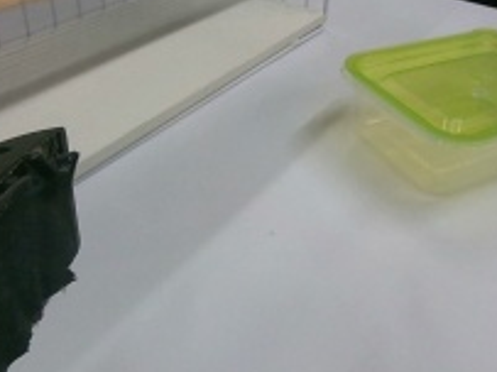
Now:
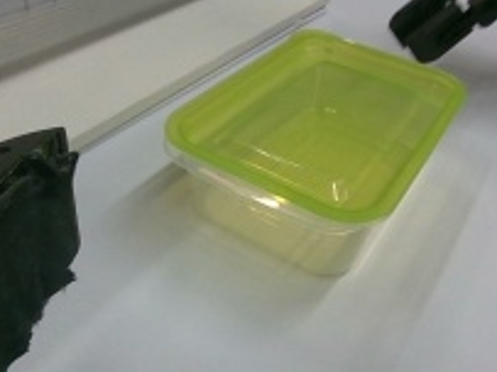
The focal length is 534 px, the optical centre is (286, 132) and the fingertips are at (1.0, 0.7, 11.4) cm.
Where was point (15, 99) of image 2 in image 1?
[19, 126]
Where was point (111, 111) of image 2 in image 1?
[113, 135]
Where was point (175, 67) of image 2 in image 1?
[175, 89]
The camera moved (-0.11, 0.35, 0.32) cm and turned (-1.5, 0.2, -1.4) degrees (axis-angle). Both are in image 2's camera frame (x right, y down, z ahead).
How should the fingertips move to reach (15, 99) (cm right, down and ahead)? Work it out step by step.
Same point in image 1: (19, 126)
Lens distortion: small
Without the rotation = (19, 126) rotated by (1.5, -0.2, 1.4) degrees = (17, 105)
Disparity in y = 105 - 99 = 6 px, too small to triangulate
Depth by eye ~ 31.1 cm
Right of the camera = (x - centre x) * depth / focal length = (15 - 286) * 31.1 / 534 = -15.8 cm
Down from the camera = (y - centre y) * depth / focal length = (99 - 132) * 31.1 / 534 = -1.9 cm
Offset = (right, down, depth) - fingertips = (-15.8, -1.9, 31.1) - (1.0, 0.7, 11.4) = (-16.8, -2.6, 19.7) cm
Is that point where the fingertips would close? no
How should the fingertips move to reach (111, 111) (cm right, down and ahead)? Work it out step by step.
Same point in image 1: (113, 135)
Lens distortion: small
Without the rotation = (113, 135) rotated by (1.5, -0.2, 1.4) degrees = (111, 117)
Disparity in y = 117 - 111 = 6 px, too small to triangulate
Depth by eye ~ 31.1 cm
Right of the camera = (x - centre x) * depth / focal length = (111 - 286) * 31.1 / 534 = -10.2 cm
Down from the camera = (y - centre y) * depth / focal length = (111 - 132) * 31.1 / 534 = -1.2 cm
Offset = (right, down, depth) - fingertips = (-10.2, -1.2, 31.1) - (1.0, 0.7, 11.4) = (-11.2, -1.9, 19.7) cm
Is that point where the fingertips would close? no
